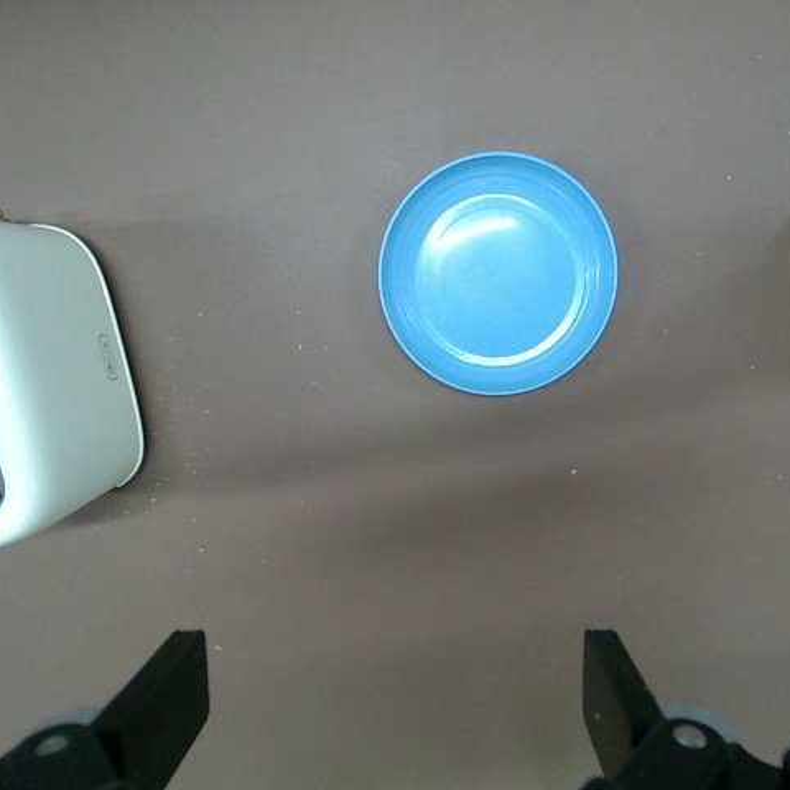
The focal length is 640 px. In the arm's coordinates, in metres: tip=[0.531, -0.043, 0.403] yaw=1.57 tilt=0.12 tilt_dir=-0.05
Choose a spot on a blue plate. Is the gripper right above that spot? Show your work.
Blue plate: pixel (496, 270)
Spot straight below the gripper: (428, 374)
Error right in the picture ≈ 0.060 m
Error up in the picture ≈ 0.089 m
Picture right, in the arm's axes = (cos(yaw), sin(yaw)) = (cos(1.57), sin(1.57)) = (0.001, 1.000)
Picture up, in the arm's axes = (-sin(yaw), cos(yaw)) = (-1.000, 0.001)
Move = error right × picture right + error up × picture up = 0.060 × (0.001, 1.000) + 0.089 × (-1.000, 0.001) = (-0.089, 0.060) m
New position = tip + move = (0.531, -0.043) + (-0.089, 0.060) = (0.442, 0.017) m
Length of the move = √((-0.089)² + 0.060²) = 0.107 m
Lined up (within 0.02 m)? 0.107 ≥ 0.02, so no
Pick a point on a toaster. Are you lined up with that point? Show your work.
Toaster: pixel (22, 395)
Spot straight below the gripper: (428, 374)
Error right in the picture ≈ -0.262 m
Error up in the picture ≈ 0.018 m (as if seen from straight overhead; perspective puts the point's pixel below the landing spot)
Picture right, in the arm's axes = (cos(yaw), sin(yaw)) = (cos(1.57), sin(1.57)) = (0.001, 1.000)
Picture up, in the arm's axes = (-sin(yaw), cos(yaw)) = (-1.000, 0.001)
Move = error right × picture right + error up × picture up = -0.262 × (0.001, 1.000) + 0.018 × (-1.000, 0.001) = (-0.018, -0.262) m
New position = tip + move = (0.531, -0.043) + (-0.018, -0.262) = (0.513, -0.305) m
Length of the move = √((-0.018)² + (-0.262)²) = 0.263 m
Lined up (within 0.02 m)? 0.263 ≥ 0.02, so no
